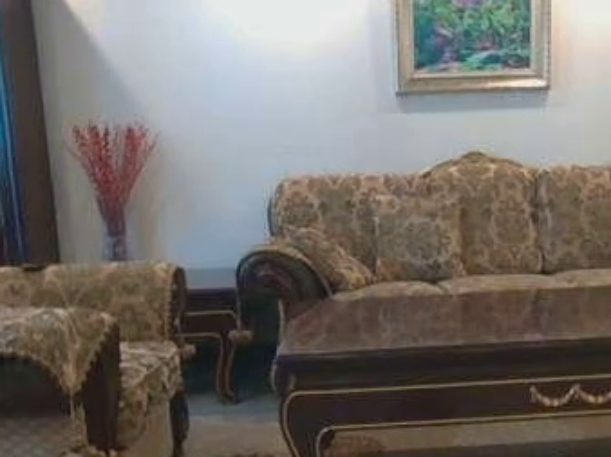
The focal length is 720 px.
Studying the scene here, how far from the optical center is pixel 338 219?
3437 millimetres

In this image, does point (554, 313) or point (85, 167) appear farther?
point (85, 167)

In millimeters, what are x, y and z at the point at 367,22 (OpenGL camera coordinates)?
(320, 1026, -3710)

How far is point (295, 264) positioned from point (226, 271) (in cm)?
73.8

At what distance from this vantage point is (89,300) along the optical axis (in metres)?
2.262

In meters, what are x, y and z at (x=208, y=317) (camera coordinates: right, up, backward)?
(-0.398, -0.372, -2.971)

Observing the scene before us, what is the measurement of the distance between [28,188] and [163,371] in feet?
6.155

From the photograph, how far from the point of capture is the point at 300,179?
11.528 feet

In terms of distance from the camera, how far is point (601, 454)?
2.158 metres

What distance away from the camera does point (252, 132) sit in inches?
147.60

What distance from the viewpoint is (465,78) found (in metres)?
3.709

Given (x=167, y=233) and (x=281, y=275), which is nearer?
(x=281, y=275)

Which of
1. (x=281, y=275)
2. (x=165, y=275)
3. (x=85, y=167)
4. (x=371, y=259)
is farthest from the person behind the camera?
(x=85, y=167)

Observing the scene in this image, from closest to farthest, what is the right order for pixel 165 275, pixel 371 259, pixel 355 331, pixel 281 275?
pixel 355 331 < pixel 165 275 < pixel 281 275 < pixel 371 259

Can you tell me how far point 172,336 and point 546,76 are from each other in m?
2.446

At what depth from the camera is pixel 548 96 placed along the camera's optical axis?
145.82 inches

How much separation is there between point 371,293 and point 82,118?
182.1 centimetres

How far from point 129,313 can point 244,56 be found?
1847 millimetres

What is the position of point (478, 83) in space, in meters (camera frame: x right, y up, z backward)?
(0.888, 0.734, -3.705)

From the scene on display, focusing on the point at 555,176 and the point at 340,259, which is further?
the point at 555,176

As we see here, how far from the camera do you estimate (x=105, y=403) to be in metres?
1.592

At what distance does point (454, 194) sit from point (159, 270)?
167.1 cm

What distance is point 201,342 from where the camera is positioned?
9.906ft
